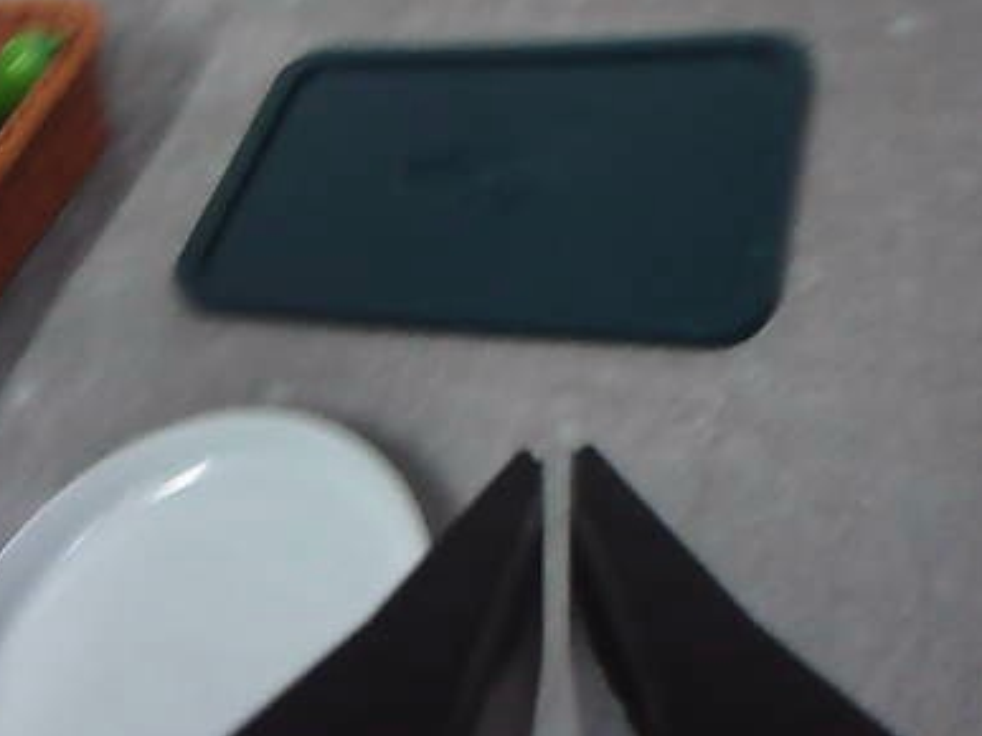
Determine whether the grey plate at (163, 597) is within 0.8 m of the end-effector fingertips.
Yes.
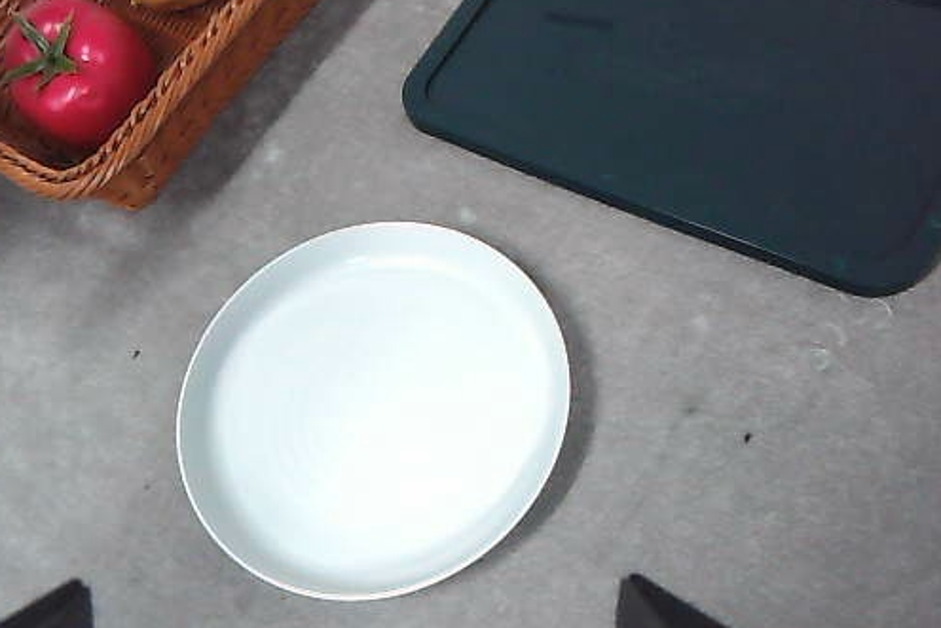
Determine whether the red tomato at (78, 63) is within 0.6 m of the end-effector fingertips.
Yes.
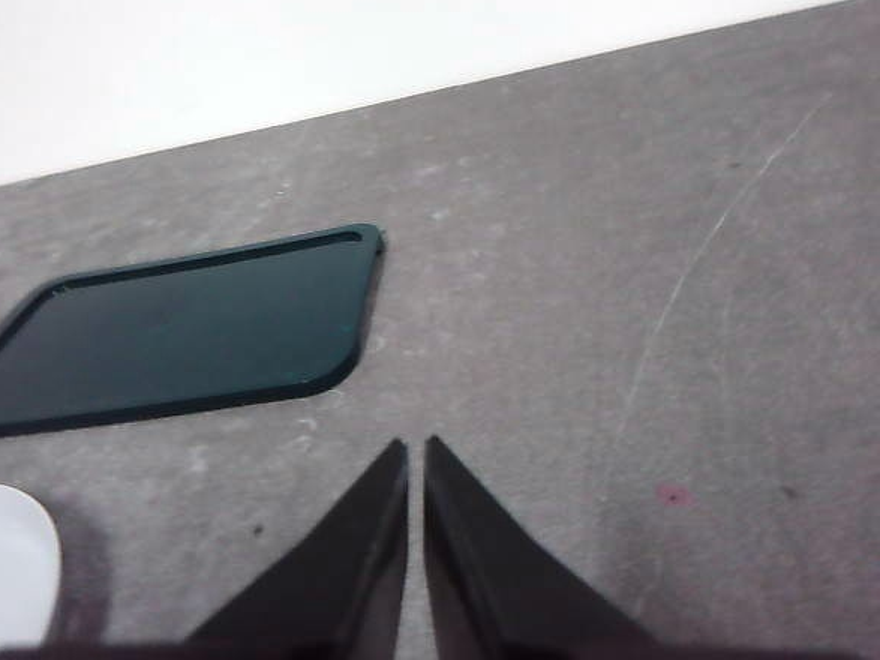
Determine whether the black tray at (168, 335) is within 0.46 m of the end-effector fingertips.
Yes.
